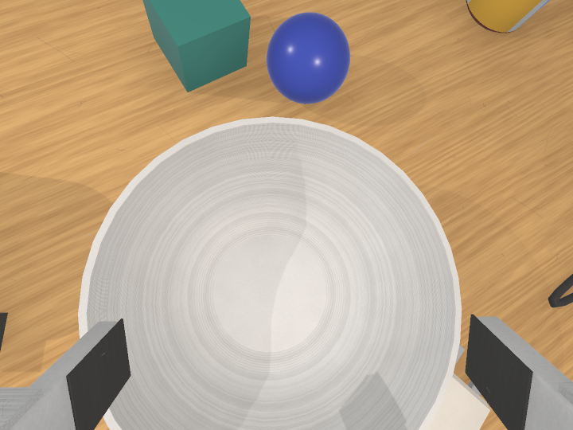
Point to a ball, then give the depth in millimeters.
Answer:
[308,58], 187 millimeters

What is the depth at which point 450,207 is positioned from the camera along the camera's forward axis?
23.6 centimetres

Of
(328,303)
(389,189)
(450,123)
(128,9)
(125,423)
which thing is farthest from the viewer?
(450,123)

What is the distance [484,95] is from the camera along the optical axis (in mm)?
259

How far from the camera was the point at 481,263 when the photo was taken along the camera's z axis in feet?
0.758

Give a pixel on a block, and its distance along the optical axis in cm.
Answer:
[200, 37], 18.2 cm

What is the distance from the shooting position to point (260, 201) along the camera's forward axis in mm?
201

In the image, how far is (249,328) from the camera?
0.194 metres

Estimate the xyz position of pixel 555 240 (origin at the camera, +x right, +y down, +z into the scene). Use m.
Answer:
(0.191, 0.018, 0.244)

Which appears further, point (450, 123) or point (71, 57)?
point (450, 123)

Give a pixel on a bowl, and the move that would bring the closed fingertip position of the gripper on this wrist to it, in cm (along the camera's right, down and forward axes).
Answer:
(275,286), offset (-0.9, 0.2, 9.7)

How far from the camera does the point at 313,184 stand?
0.196 meters

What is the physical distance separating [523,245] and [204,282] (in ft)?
0.709

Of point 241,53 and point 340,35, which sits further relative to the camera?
point 241,53

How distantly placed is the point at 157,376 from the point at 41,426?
0.093 m

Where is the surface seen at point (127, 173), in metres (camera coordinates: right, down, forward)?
(-0.094, -0.025, 0.204)

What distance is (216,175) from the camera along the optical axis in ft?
0.589

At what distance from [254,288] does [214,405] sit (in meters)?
0.062

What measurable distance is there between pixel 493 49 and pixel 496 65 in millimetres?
14

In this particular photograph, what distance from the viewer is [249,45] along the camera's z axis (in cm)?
23.5
